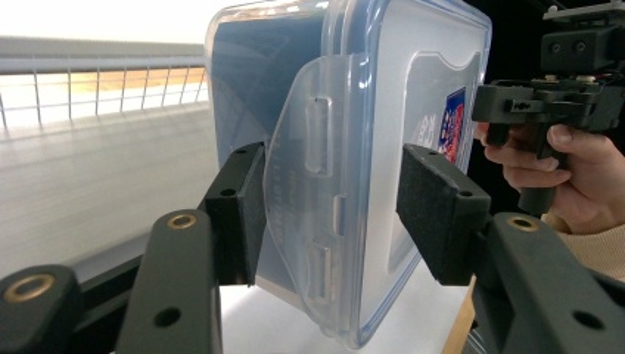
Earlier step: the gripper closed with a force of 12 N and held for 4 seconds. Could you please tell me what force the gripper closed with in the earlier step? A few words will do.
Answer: A force of 12 N.
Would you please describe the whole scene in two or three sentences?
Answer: A black two-jaw gripper is around a clear plastic container with a latched lid, which is tilted on its side. On the right, a hand is holding a black handle that is part of some dark equipment. A pale surface and a wire grid can be seen on the left.
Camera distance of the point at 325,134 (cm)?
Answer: Looks like 10.0 cm.
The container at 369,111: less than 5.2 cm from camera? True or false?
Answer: False
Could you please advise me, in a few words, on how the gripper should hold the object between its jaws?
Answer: Gently but firmly, without crushing it.
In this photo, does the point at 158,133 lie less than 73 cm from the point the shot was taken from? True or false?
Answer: True
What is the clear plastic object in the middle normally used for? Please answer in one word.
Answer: Storage
